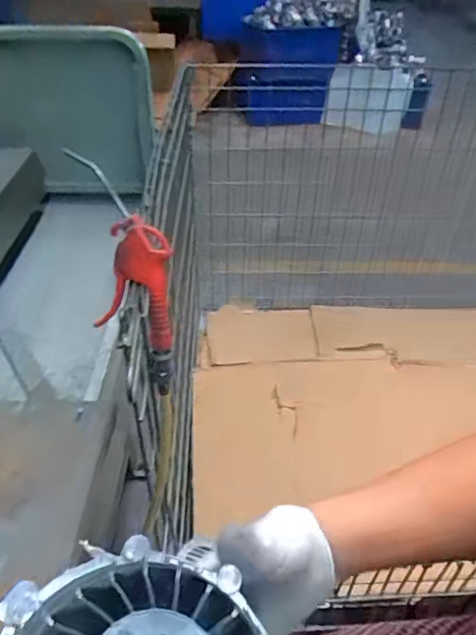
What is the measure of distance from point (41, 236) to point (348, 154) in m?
0.771

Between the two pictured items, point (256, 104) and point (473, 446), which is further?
point (256, 104)

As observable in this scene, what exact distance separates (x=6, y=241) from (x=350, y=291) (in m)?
1.107

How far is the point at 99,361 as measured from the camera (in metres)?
0.568

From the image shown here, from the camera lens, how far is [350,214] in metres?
1.578

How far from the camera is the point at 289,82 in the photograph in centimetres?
118.2

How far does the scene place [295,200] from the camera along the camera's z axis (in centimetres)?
141.5

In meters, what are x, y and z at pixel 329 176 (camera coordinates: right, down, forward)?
(0.245, -0.377, 1.324)

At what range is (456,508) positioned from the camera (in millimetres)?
348

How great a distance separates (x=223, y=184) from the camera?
138.3 cm

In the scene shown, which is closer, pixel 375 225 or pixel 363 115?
pixel 363 115

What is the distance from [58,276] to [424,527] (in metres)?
0.712

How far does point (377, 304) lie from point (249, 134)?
73.1 cm

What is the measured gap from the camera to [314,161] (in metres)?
1.249

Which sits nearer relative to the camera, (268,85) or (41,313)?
(41,313)

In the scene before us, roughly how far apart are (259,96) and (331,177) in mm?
285

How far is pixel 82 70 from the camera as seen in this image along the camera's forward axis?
0.817 metres

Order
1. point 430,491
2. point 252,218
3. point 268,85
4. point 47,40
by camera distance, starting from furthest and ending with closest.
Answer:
point 252,218 → point 268,85 → point 47,40 → point 430,491

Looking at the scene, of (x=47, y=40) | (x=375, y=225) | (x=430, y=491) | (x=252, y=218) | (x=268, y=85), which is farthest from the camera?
(x=375, y=225)

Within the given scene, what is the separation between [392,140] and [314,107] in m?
0.218

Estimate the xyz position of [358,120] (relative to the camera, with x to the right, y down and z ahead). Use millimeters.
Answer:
(311, -508, 1271)

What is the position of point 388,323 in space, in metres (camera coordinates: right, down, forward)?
(0.479, 0.018, 1.570)

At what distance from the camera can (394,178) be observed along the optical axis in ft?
4.621
